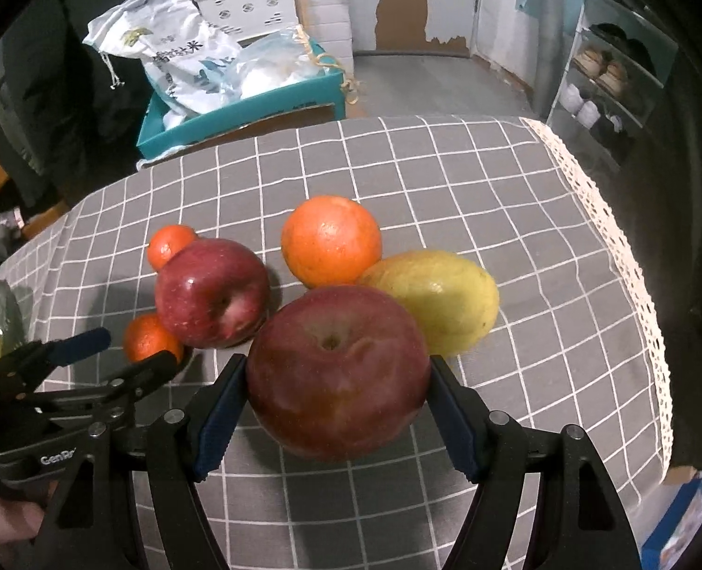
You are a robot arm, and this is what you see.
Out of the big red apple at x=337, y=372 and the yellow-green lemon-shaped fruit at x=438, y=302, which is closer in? the big red apple
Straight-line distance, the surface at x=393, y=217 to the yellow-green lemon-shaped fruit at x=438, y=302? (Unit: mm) 109 mm
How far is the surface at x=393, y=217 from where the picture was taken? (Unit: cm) 22.4 cm
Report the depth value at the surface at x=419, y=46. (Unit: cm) 115.1 cm
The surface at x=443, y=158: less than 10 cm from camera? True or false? false
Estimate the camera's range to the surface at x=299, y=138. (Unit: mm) 241 mm
